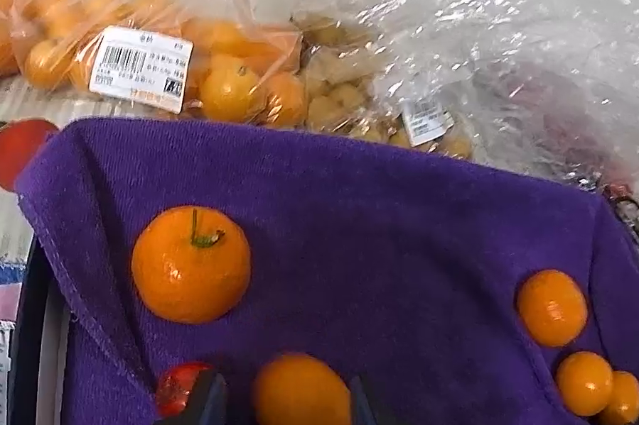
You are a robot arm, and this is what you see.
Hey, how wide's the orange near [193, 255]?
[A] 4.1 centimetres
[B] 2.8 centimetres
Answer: [A]
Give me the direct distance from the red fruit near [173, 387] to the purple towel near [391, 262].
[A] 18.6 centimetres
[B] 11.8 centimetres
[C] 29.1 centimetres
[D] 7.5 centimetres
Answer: [B]
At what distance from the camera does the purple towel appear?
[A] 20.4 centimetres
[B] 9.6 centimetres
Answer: [A]
